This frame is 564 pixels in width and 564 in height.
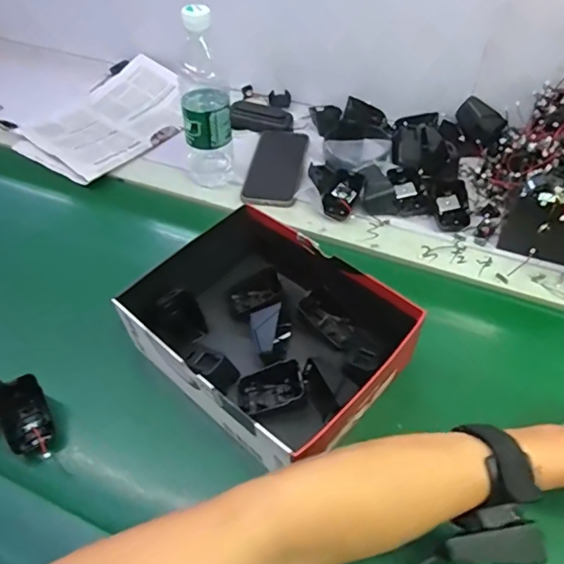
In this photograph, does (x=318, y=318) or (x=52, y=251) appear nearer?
(x=318, y=318)

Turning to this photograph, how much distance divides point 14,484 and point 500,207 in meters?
0.65

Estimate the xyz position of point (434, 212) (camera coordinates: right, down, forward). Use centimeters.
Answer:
(20.1, -9.1, 66.0)

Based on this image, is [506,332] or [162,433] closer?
[506,332]

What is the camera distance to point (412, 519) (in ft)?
1.04

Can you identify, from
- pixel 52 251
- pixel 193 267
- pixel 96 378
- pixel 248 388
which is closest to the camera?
pixel 248 388

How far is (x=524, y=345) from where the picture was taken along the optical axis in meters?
0.57

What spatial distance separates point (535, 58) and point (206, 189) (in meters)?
0.48

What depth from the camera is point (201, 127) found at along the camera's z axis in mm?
649

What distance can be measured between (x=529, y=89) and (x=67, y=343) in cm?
107.1

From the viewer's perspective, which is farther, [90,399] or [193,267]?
[90,399]

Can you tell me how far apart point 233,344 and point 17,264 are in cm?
73.8

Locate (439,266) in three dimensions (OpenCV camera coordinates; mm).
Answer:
(193, -19, 617)

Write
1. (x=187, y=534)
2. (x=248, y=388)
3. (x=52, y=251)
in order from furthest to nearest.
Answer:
(x=52, y=251) > (x=248, y=388) > (x=187, y=534)

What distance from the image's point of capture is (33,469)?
1.578 feet

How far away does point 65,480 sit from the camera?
483 millimetres

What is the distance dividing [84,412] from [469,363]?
98.9cm

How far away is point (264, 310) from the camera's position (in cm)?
53.7

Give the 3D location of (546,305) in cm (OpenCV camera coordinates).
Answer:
(30.2, 2.7, 57.3)

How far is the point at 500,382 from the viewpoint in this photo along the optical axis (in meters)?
0.59

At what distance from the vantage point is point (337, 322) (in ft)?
1.83

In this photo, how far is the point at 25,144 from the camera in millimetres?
798

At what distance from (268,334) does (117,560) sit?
28.0 cm
